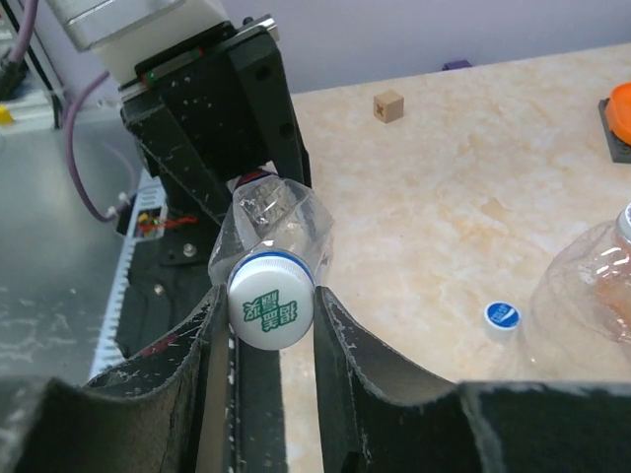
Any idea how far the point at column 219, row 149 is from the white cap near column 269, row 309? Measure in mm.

134

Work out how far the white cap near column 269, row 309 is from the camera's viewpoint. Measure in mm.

122

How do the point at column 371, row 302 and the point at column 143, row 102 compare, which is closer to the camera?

point at column 143, row 102

